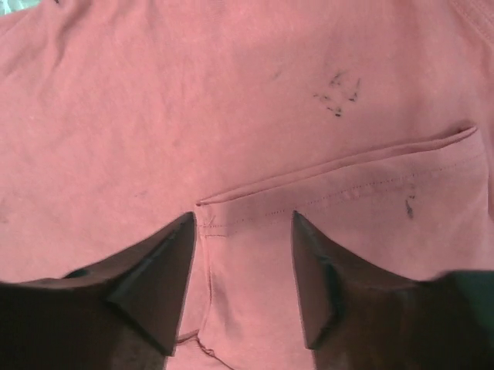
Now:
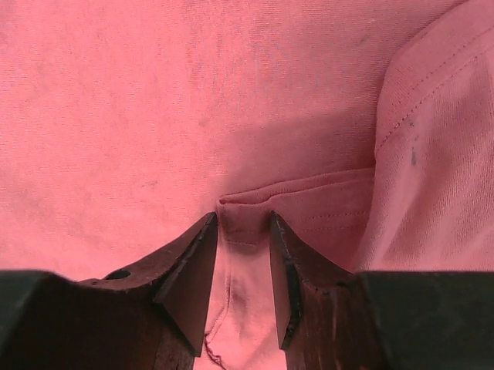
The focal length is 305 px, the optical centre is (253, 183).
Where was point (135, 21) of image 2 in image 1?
[129, 84]
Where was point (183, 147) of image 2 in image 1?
[164, 163]
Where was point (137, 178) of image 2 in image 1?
[131, 190]
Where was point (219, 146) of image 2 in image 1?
[189, 160]
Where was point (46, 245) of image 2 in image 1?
[63, 253]
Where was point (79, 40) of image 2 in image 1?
[94, 99]
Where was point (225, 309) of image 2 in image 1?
[206, 300]
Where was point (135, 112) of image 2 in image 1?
[130, 142]
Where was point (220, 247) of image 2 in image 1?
[196, 241]
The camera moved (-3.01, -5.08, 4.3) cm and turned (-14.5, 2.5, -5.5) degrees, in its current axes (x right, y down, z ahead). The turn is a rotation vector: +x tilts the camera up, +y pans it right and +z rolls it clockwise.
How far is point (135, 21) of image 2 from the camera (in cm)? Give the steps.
Match in image 1: (129, 84)
Lens distortion: small
With the camera's turn undone = (129, 84) rotated by (14.5, -2.5, 5.5) degrees = (111, -29)
Disparity in y = -29 - 21 = -50 px
Pixels from centre = -29 - 183 = -212 px
Depth = (focal length * move down - pixels from centre * move ahead) / disparity = (305 * (-5.08) - (-212) * 4.3) / (-50) = (-1549.4 - (-911.6)) / (-50) = -637.8 / (-50) = 12.8 cm
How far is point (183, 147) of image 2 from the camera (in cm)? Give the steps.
Match in image 1: (164, 163)
Lens distortion: small
With the camera's turn undone = (164, 163) rotated by (14.5, -2.5, 5.5) degrees = (150, 72)
Disparity in y = 72 - 147 = -75 px
Pixels from centre = 72 - 183 = -111 px
Depth = (focal length * move down - pixels from centre * move ahead) / disparity = (305 * (-5.08) - (-111) * 4.3) / (-75) = (-1549.4 - (-477.3)) / (-75) = -1072.1 / (-75) = 14.3 cm
